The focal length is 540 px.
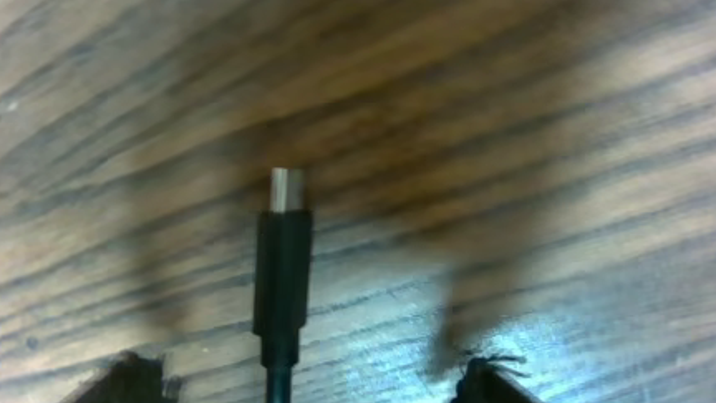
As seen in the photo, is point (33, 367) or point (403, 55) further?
point (33, 367)

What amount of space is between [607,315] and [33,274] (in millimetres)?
110

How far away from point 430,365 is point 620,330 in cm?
3.5

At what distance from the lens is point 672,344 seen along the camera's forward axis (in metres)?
0.103

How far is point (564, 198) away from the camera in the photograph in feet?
0.304

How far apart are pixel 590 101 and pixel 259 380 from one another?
0.266 ft

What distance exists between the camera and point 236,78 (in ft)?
0.284

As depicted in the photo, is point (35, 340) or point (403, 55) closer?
point (403, 55)

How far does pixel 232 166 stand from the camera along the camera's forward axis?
0.304ft

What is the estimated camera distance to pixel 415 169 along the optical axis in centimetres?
9.2

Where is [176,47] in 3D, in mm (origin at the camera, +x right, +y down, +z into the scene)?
(-30, -25, 85)

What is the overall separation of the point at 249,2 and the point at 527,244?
0.203ft

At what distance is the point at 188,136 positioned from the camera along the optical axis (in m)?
0.091

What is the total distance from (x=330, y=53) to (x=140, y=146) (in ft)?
0.123

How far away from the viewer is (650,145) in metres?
0.089

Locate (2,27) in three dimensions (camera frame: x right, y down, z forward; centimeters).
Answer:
(-5.9, -2.9, 8.4)

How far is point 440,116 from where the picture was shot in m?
0.088

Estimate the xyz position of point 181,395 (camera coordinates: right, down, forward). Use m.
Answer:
(-0.038, 0.041, 0.113)

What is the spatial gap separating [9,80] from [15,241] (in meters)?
0.032

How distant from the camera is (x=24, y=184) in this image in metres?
0.095

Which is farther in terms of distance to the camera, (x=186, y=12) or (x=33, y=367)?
(x=33, y=367)
